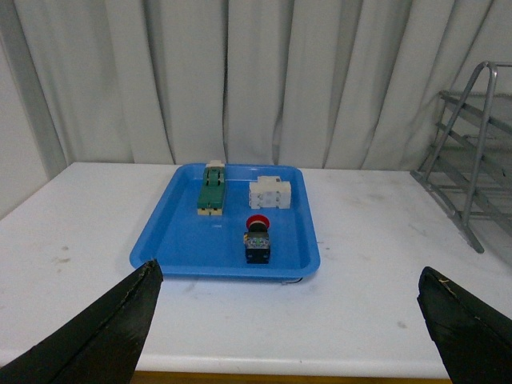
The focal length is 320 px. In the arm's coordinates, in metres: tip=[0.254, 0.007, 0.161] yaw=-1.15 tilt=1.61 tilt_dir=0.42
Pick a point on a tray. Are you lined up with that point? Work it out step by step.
Tray: at (184, 241)
Where the gripper would land if lowered straight down: below the image
Gap right in the image ~ -0.117 m
Gap up in the image ~ 0.337 m
Image right, in the arm's axes = (cos(yaw), sin(yaw)) = (cos(-1.15), sin(-1.15)) = (0.408, -0.913)
Image up, in the arm's axes = (-sin(yaw), cos(yaw)) = (0.913, 0.408)
Move = gap right * image right + gap up * image up = -0.117 * (0.408, -0.913) + 0.337 * (0.913, 0.408) = (0.260, 0.244) m
New position = tip + move = (0.254, 0.007) + (0.260, 0.244) = (0.514, 0.251) m
Length of the move = sqrt(0.260**2 + 0.244**2) = 0.357 m
Lined up (within 0.02 m)? 0.357 >= 0.02, so no
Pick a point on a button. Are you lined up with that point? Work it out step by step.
Button: at (258, 238)
Where the gripper would land if lowered straight down: below the image
Gap right in the image ~ -0.001 m
Gap up in the image ~ 0.308 m
Image right, in the arm's axes = (cos(yaw), sin(yaw)) = (cos(-1.15), sin(-1.15)) = (0.408, -0.913)
Image up, in the arm's axes = (-sin(yaw), cos(yaw)) = (0.913, 0.408)
Move = gap right * image right + gap up * image up = -0.001 * (0.408, -0.913) + 0.308 * (0.913, 0.408) = (0.281, 0.127) m
New position = tip + move = (0.254, 0.007) + (0.281, 0.127) = (0.535, 0.134) m
Length of the move = sqrt(0.281**2 + 0.127**2) = 0.308 m
Lined up (within 0.02 m)? 0.308 >= 0.02, so no
